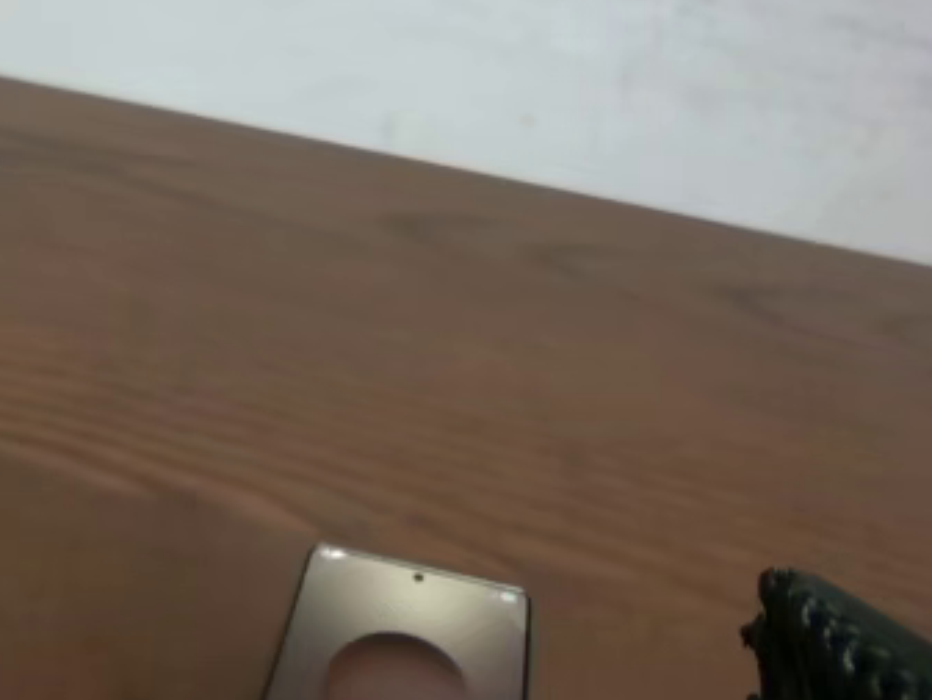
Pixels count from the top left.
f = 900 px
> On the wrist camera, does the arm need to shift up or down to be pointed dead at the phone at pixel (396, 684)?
Shift down.
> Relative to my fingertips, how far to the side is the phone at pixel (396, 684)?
Looks like 0.2 inches right.
